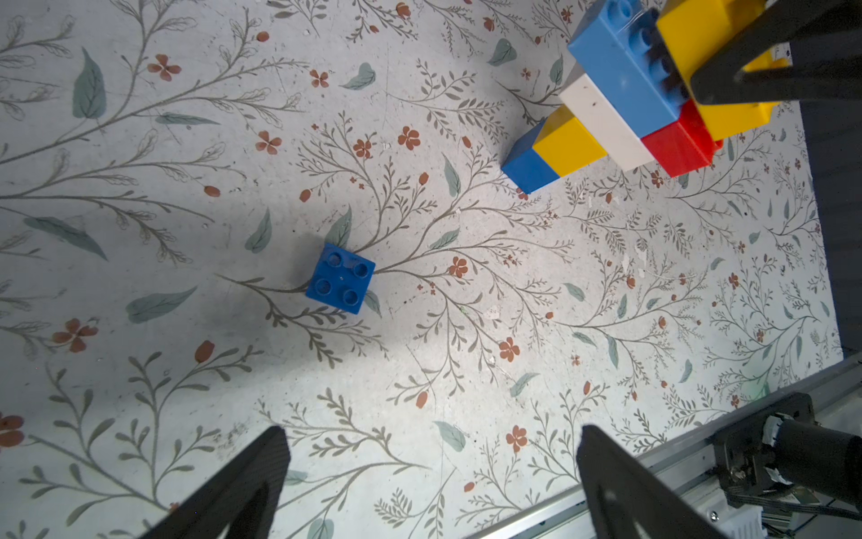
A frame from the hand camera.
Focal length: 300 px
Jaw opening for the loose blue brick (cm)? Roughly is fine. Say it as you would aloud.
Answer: three centimetres
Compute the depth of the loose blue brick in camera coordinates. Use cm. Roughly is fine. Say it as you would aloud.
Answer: eighteen centimetres
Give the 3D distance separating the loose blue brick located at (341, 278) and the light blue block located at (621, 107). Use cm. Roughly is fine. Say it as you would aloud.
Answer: eighteen centimetres
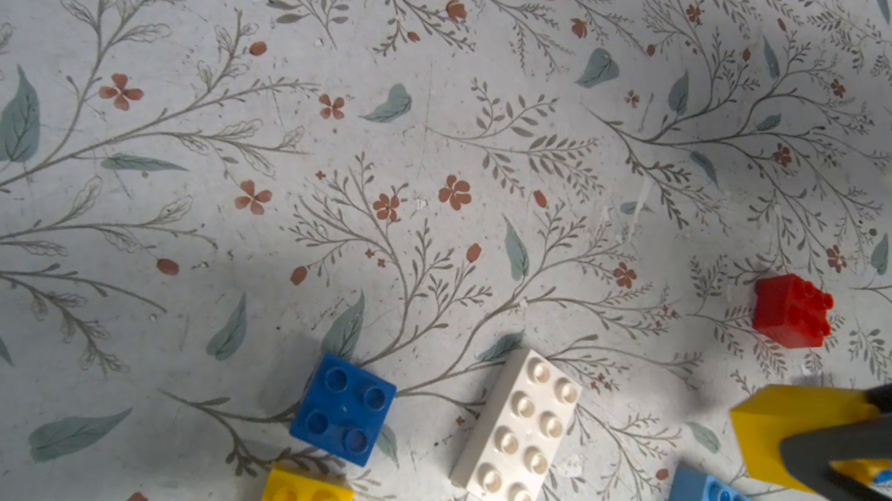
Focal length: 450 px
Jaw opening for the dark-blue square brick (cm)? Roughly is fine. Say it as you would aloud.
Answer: three centimetres
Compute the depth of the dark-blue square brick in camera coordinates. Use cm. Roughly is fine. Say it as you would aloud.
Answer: seventeen centimetres
